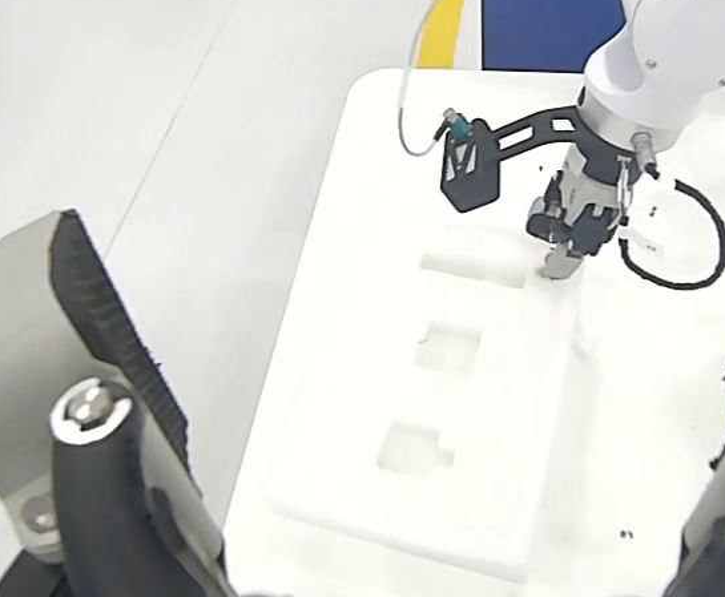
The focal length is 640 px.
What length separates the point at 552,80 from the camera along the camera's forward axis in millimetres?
743

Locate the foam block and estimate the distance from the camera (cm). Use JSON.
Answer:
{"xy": [433, 387], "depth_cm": 53.0}

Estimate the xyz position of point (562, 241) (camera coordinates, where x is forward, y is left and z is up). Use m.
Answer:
(0.473, -0.152, 0.043)

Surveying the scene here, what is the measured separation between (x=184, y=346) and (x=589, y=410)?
3.206 ft

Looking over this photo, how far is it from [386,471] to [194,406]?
0.836 meters

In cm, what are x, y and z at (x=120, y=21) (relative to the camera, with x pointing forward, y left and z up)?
(195.8, 73.9, 84.2)

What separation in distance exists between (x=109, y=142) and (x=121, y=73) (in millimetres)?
275

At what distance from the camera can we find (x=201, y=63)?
70.80 inches

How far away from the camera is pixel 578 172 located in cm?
43.3

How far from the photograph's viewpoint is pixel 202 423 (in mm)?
1247

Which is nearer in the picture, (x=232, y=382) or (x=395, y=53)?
(x=232, y=382)

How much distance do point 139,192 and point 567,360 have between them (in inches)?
50.43

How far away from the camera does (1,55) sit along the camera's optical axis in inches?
76.71

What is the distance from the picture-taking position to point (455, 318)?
0.560 metres

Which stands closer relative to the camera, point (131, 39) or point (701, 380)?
point (701, 380)

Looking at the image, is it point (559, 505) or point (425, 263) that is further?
point (425, 263)

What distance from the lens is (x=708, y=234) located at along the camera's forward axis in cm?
59.9

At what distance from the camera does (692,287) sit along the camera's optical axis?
569mm
